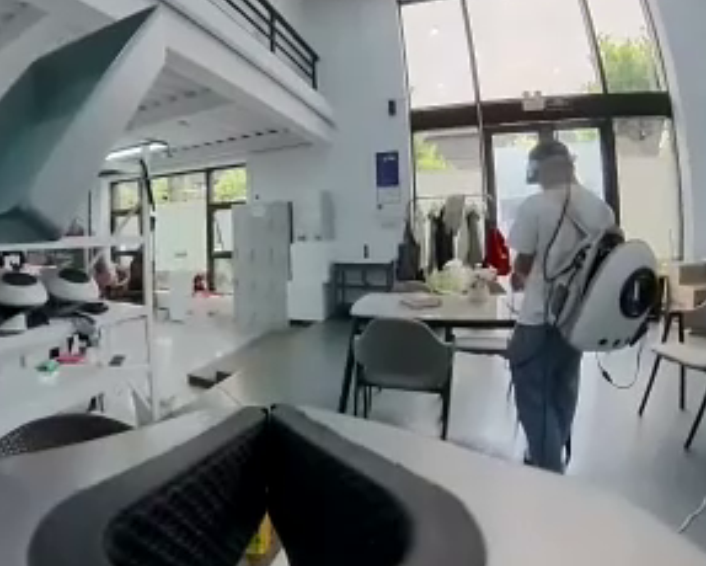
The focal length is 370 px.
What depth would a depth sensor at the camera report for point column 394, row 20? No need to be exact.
4.5 m
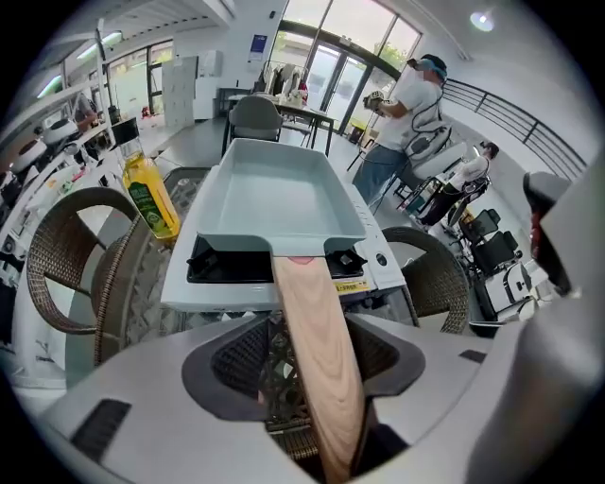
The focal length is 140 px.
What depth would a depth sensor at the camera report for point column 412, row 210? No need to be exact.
2.1 m
